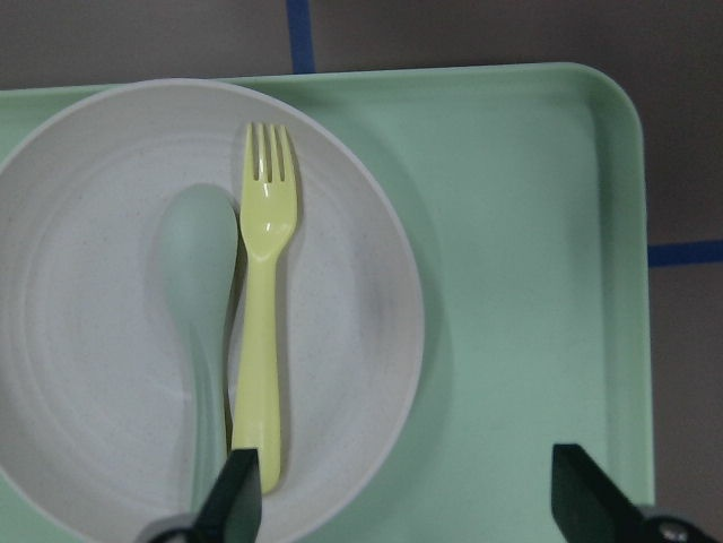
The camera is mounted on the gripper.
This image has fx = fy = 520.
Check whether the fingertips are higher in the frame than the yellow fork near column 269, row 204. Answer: no
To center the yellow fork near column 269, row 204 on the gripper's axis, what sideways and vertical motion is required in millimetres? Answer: left by 54 mm, then up by 81 mm
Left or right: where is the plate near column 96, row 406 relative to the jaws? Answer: left
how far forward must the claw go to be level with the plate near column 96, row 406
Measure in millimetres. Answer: approx. 82 mm
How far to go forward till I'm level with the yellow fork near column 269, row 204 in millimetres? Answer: approx. 80 mm
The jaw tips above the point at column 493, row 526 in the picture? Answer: yes
